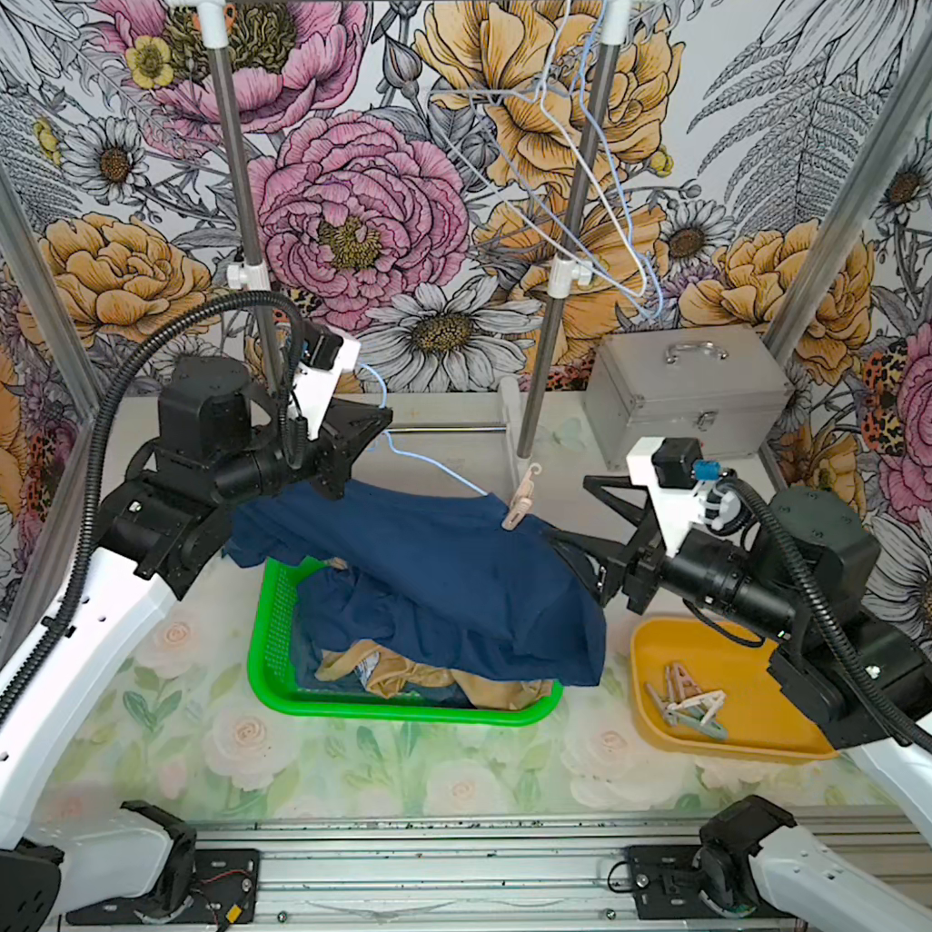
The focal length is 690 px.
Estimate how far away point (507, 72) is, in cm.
86.3
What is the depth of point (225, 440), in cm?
51.9
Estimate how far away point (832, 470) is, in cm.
105.8
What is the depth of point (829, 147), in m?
0.94
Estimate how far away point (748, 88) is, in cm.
87.9
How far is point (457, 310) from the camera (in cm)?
113.3
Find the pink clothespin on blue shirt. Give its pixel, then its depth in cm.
(682, 683), 88.7 cm
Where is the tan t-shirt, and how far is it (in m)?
(383, 676), 0.804 m
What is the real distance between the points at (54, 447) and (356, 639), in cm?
66.7
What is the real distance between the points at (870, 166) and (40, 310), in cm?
121.5
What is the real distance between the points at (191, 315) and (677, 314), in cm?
95.1
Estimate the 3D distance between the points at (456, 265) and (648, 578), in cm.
66.7
